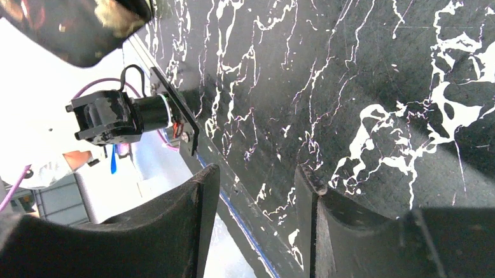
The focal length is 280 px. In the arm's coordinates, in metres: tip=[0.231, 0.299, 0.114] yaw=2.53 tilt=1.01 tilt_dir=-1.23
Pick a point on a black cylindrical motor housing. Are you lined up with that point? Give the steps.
Black cylindrical motor housing: at (152, 109)
Spot straight below the gripper: (363, 131)
Error right in the image ~ -0.380 m
Error up in the image ~ -0.053 m (measured parallel to the ground, though from here the point appears above the landing spot)
Image right, in the arm's axes = (cos(yaw), sin(yaw)) = (cos(2.53), sin(2.53)) = (-0.819, 0.574)
Image up, in the arm's axes = (-sin(yaw), cos(yaw)) = (-0.574, -0.819)
Move = error right * image right + error up * image up = -0.380 * (-0.819, 0.574) + (-0.053) * (-0.574, -0.819) = (0.342, -0.175) m
New position = tip + move = (0.231, 0.299) + (0.342, -0.175) = (0.573, 0.124) m
Distance to move = sqrt(0.342**2 + (-0.175)**2) = 0.384 m
Lined up (within 0.02 m)? 0.384 >= 0.02, so no
